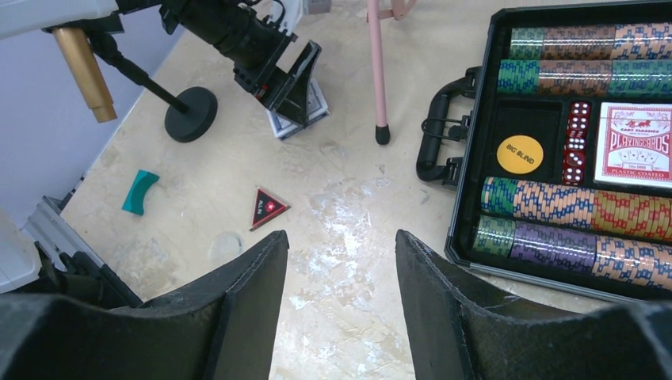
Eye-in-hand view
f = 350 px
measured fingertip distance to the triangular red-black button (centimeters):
36.3
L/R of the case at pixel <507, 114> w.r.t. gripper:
right
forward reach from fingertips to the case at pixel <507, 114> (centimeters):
27.2
